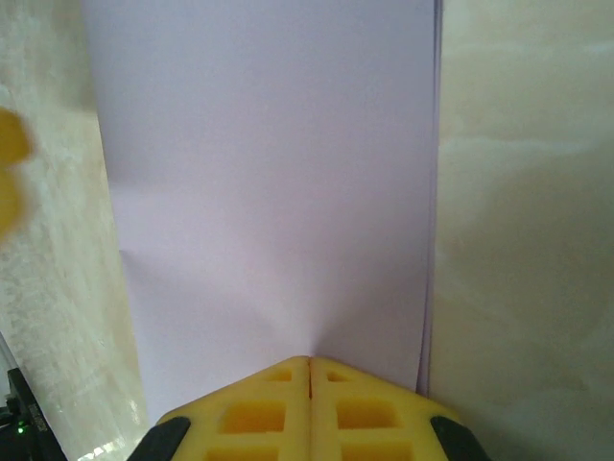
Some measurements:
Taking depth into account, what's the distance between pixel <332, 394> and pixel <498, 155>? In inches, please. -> About 2.0 inches
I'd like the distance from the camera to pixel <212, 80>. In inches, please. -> About 3.9 inches
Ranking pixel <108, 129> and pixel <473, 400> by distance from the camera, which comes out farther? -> Pixel <108, 129>
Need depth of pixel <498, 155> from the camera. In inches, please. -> About 2.3 inches
